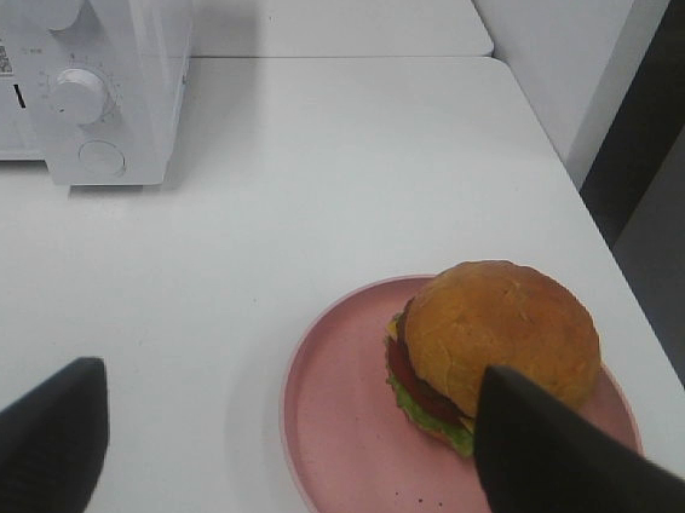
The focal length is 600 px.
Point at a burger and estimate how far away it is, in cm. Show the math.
Location: (491, 343)
Endpoints: (394, 391), (585, 307)
Size in the image = √((585 - 394)² + (391 - 307)²) = 209 px
Physical size ≈ 11.6 cm
Distance = focal length × physical size / size in the image = 600 × 11.6 / 209 = 33.3 cm
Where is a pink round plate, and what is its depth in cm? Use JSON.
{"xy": [346, 438], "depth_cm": 36.4}
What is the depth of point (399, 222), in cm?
51.2
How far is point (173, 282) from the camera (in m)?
0.461
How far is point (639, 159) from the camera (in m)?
1.143
